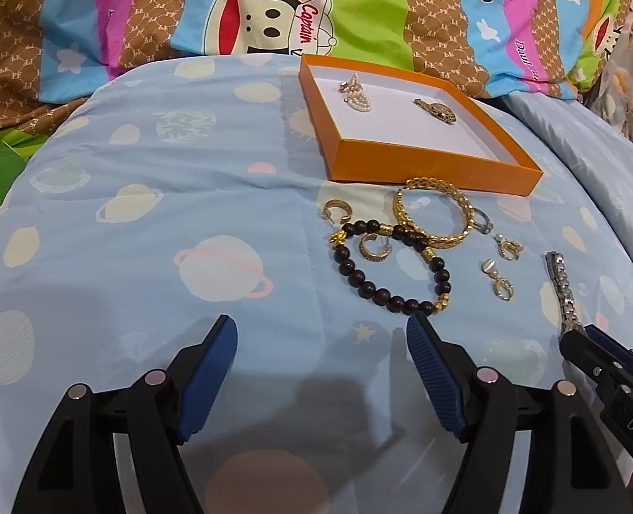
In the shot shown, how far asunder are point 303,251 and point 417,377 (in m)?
0.086

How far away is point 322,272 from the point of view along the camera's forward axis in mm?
151

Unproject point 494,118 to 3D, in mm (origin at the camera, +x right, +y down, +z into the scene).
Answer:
(273, -207, 360)

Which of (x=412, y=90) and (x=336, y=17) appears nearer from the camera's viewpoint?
(x=412, y=90)

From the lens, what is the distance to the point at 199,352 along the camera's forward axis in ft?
0.291

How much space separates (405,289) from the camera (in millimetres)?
153

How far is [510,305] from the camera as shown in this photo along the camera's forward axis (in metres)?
0.154

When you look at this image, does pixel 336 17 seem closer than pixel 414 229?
No

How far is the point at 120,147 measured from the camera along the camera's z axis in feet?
0.610

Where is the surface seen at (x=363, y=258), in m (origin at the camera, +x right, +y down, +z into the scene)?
(0.026, 0.001, 0.161)

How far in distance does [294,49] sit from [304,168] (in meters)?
0.308

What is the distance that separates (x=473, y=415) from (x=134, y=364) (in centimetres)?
12.9

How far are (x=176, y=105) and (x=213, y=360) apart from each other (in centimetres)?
24.1

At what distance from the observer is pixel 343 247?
15.6 centimetres

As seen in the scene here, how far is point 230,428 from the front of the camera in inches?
3.97

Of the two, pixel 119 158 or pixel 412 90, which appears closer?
pixel 119 158

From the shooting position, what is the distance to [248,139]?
0.688 ft

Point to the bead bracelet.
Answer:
(342, 252)
